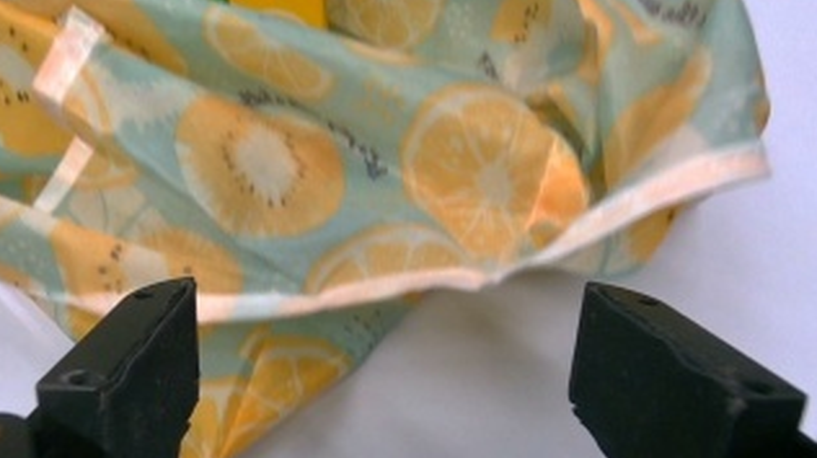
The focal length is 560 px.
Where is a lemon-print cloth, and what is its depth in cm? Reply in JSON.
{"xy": [115, 133], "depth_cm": 12.8}
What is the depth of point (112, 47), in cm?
13.7
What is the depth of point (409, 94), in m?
0.14
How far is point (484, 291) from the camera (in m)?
0.17
